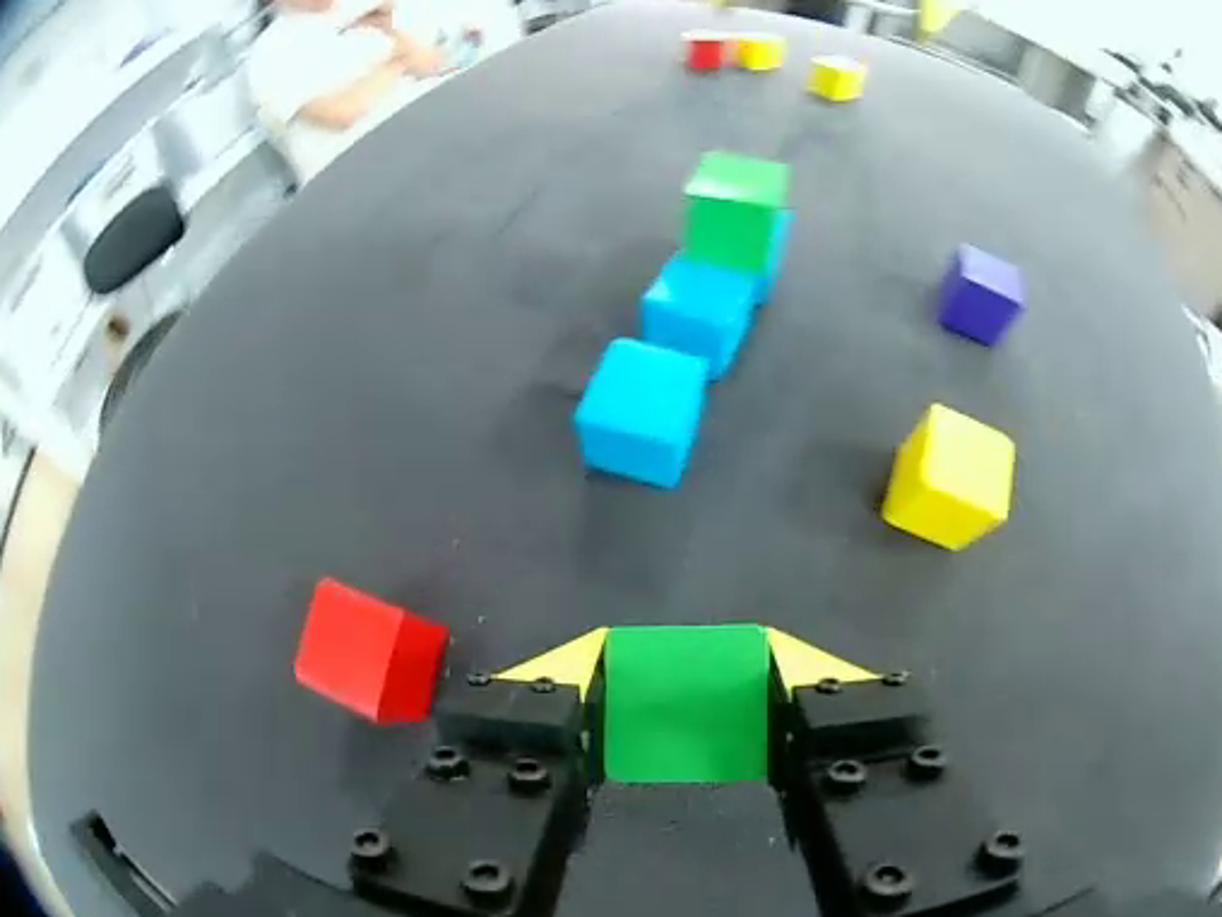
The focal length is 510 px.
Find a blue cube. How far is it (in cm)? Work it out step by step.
Location: (643, 403)
Opposite edges: (622, 474), (656, 348)
Size in pixels = √((656 − 622)² + (474 − 348)²) = 131 px
Actual size ≈ 4.0 cm
Depth = focal length × actual size / size in pixels = 510 × 4.0 / 131 = 15.6 cm
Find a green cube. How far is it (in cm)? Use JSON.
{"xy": [686, 708], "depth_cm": 8.7}
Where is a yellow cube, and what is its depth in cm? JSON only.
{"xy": [953, 480], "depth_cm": 13.5}
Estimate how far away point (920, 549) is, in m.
0.156
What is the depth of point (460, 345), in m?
0.189
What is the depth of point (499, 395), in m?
0.178
